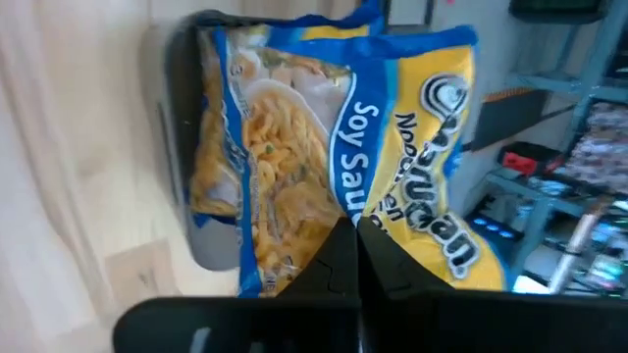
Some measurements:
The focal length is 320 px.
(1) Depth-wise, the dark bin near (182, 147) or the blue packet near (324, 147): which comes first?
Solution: Between the dark bin near (182, 147) and the blue packet near (324, 147), the one closer to the camera is the blue packet.
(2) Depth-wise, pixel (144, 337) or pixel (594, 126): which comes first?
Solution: Between pixel (144, 337) and pixel (594, 126), the one closer to the camera is pixel (144, 337).
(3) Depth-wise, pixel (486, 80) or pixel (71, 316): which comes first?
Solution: Between pixel (486, 80) and pixel (71, 316), the one closer to the camera is pixel (71, 316).
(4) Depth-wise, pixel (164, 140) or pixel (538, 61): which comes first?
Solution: Between pixel (164, 140) and pixel (538, 61), the one closer to the camera is pixel (164, 140).
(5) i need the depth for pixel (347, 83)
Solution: The distance from the camera to pixel (347, 83) is 10.8 centimeters.
